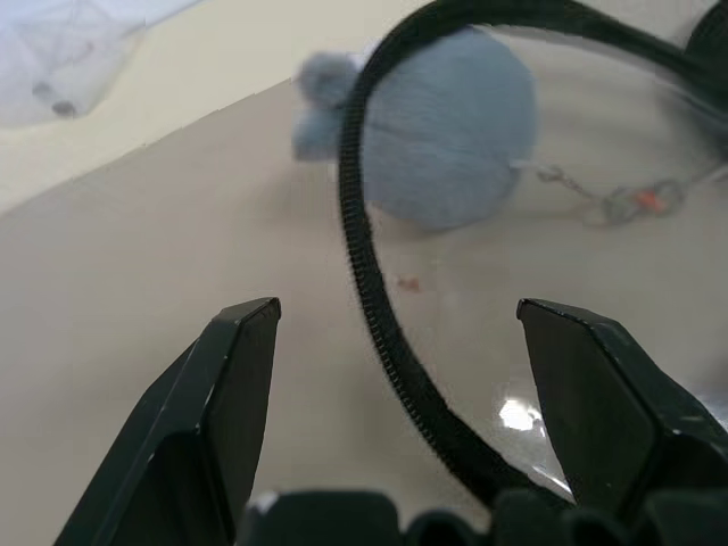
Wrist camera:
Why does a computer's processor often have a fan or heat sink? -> It carries heat away so that the processor doesn't overheat and slow down or get damaged.
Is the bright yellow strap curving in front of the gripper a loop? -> The curving strap is black, not yellow.
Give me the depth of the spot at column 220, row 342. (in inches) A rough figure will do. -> 3 inches
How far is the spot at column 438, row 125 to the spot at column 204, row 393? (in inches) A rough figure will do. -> 5 inches
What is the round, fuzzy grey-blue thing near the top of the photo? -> It looks like a plush ball or pom-pom, with smaller fluffy bumps on its left side.
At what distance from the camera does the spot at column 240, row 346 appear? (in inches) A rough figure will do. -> 3 inches
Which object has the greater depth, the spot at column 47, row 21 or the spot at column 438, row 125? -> the spot at column 47, row 21
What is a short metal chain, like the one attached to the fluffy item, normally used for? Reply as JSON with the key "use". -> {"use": "attaching an item to keys, a bag or something else"}
